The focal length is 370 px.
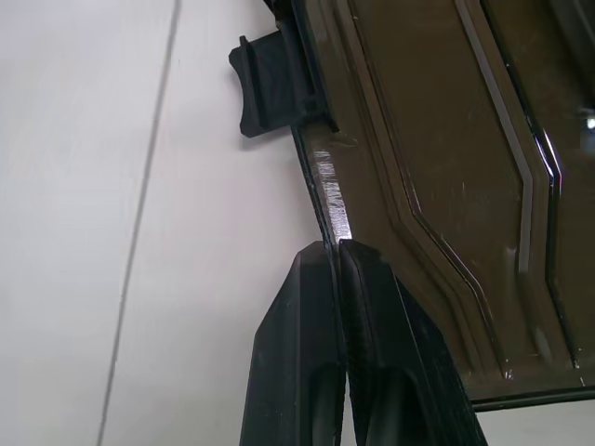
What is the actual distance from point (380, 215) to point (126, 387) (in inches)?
4.71

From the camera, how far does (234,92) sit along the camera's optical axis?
0.138m

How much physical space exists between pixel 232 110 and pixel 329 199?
55 mm

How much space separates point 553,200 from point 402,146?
44 millimetres

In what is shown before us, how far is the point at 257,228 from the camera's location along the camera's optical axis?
0.418 feet

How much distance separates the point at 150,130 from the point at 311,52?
75mm

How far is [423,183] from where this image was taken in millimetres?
109

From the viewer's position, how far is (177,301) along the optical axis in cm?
13.8

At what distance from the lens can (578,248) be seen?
0.320ft

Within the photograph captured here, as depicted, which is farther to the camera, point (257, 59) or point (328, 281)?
point (257, 59)

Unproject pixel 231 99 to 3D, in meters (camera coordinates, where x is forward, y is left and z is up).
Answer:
(0.138, 0.026, 0.047)

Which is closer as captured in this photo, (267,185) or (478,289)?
(478,289)

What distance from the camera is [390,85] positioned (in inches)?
4.56

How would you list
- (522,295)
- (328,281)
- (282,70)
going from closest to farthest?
1. (328,281)
2. (522,295)
3. (282,70)

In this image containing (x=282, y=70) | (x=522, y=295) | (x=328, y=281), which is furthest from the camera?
(x=282, y=70)

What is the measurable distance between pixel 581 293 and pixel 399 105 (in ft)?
0.237

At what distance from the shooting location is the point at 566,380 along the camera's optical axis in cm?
9.3

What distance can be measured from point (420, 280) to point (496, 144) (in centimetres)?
4.6

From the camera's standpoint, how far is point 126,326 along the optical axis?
0.146m

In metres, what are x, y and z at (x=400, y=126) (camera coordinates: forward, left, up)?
(0.113, -0.031, 0.030)

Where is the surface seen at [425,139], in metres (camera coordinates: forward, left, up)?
(0.111, -0.038, 0.025)

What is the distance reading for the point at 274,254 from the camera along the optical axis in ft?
0.405

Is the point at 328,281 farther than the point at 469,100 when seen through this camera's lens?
No
